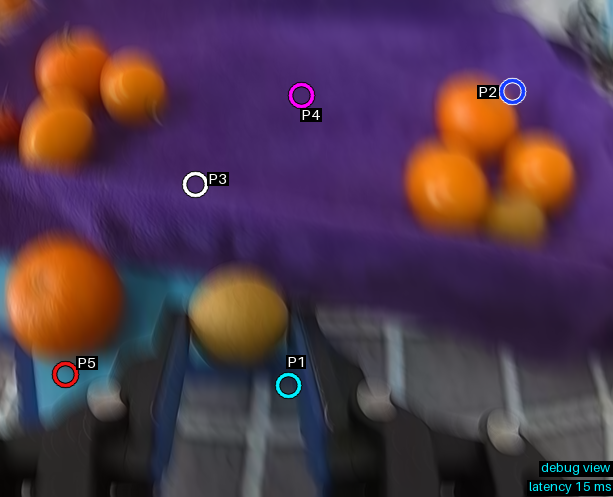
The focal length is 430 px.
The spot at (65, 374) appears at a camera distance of 12.6 cm.
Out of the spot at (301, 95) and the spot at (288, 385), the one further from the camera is the spot at (301, 95).
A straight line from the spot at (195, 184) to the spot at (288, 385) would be 8.8 cm long.
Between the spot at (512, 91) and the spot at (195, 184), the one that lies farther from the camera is the spot at (512, 91).
